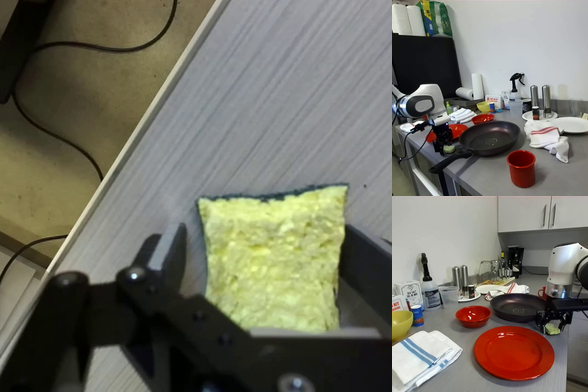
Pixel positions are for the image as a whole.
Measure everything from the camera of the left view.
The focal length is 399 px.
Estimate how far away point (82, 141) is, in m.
1.155
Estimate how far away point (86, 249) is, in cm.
16.1
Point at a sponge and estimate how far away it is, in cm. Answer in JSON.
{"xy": [271, 256], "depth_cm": 14.9}
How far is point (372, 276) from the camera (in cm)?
13.7
